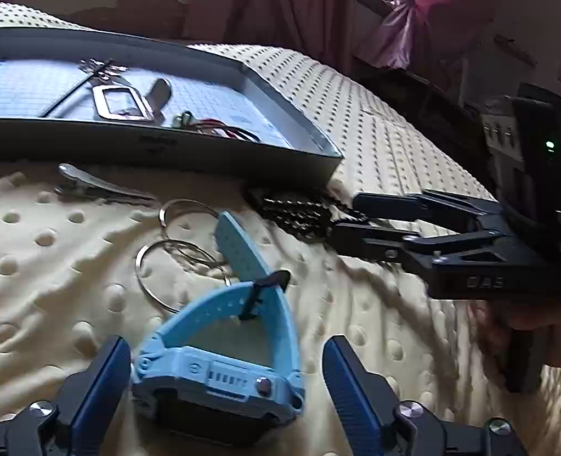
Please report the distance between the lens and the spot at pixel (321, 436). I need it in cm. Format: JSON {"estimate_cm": 10.4}
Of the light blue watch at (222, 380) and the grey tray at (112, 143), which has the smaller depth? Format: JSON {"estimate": "light blue watch"}
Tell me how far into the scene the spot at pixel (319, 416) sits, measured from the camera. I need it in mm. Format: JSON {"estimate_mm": 111}
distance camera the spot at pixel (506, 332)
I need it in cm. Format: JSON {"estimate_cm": 19.0}
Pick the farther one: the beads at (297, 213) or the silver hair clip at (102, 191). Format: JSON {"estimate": "beads"}
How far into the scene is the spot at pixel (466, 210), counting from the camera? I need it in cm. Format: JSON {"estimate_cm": 21.3}
